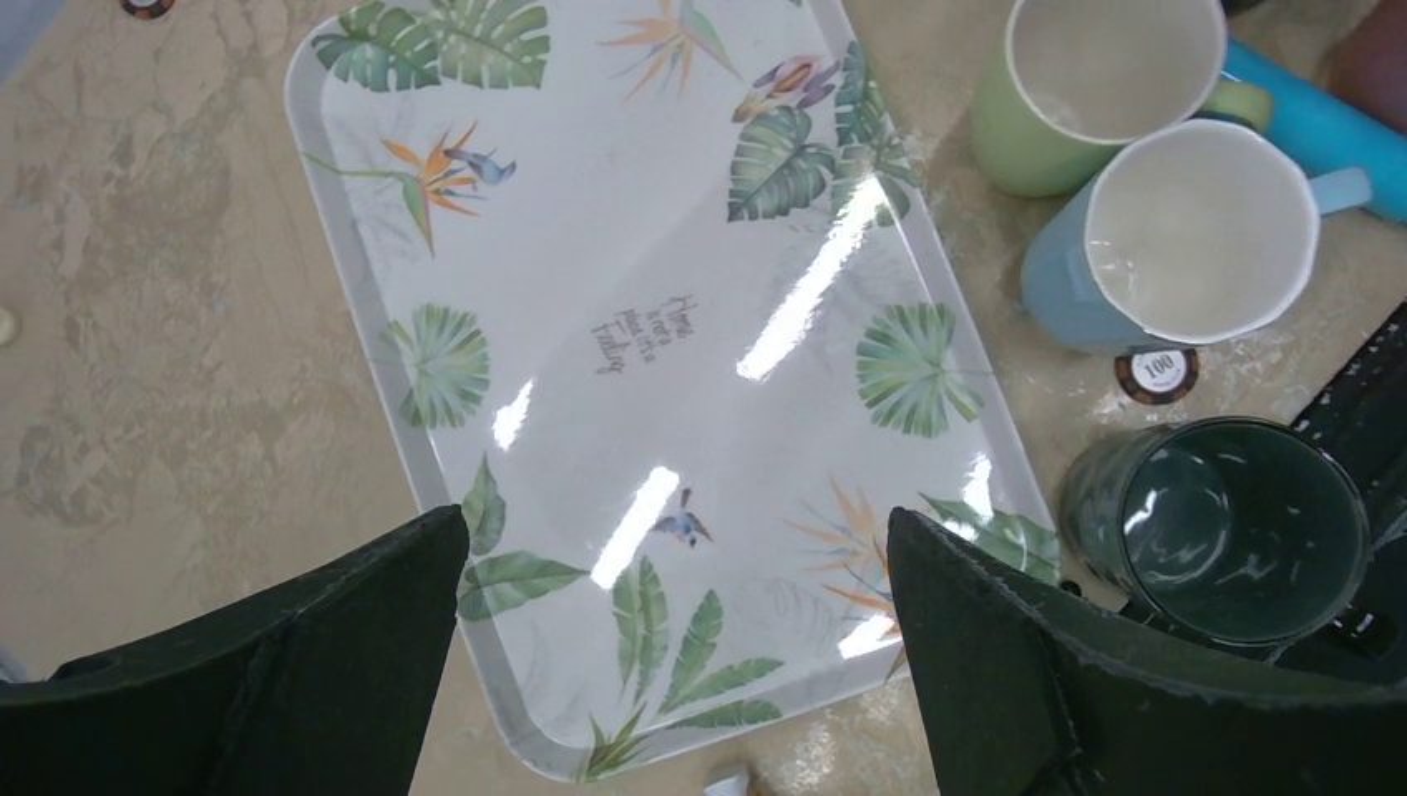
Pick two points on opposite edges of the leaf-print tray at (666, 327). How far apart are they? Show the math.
Physical span ~ 30.7 cm
Edge pixels: (393, 425), (935, 235)
Span in pixels = sqrt((935 - 393)**2 + (425 - 235)**2) = 574 px
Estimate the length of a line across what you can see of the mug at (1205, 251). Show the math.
Physical span ~ 8.0 cm
Edge pixels: (1114, 160), (1272, 319)
Span in pixels = sqrt((1272 - 1114)**2 + (319 - 160)**2) = 224 px
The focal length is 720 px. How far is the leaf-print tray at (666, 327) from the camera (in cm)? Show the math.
Depth = focal length * physical span / span in pixels = 720 * 30.7 / 574 = 38.5 cm
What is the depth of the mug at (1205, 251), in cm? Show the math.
Depth = focal length * physical span / span in pixels = 720 * 8.0 / 224 = 25.7 cm
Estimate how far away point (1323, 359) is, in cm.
35.4
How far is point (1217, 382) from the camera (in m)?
0.36
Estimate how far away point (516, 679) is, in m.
0.39
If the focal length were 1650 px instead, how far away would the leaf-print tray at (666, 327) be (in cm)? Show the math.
Depth = focal length * physical span / span in pixels = 1650 * 30.7 / 574 = 88.2 cm
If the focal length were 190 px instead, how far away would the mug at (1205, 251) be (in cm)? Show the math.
Depth = focal length * physical span / span in pixels = 190 * 8.0 / 224 = 6.8 cm
